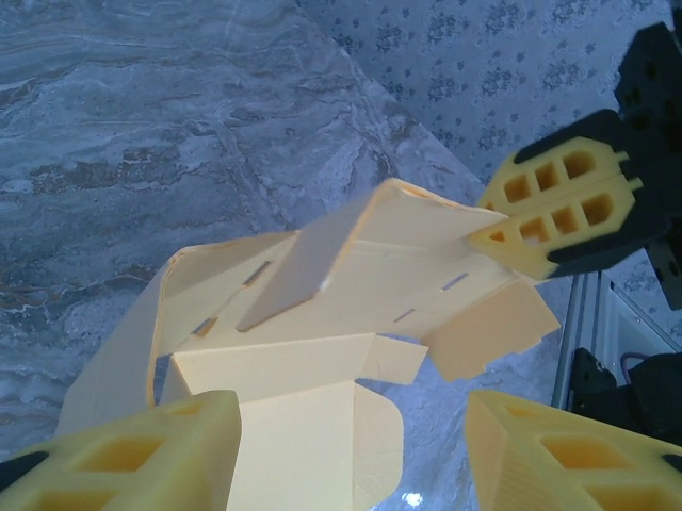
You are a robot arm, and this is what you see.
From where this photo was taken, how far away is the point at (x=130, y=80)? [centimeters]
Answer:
40.2 cm
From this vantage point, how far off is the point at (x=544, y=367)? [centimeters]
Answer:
50.7 cm
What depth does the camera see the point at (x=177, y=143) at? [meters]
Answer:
0.394 m
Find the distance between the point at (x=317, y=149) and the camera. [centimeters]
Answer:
49.2 cm
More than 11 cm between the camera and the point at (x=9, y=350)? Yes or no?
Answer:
yes
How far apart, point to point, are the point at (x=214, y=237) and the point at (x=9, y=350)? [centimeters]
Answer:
16.2 cm
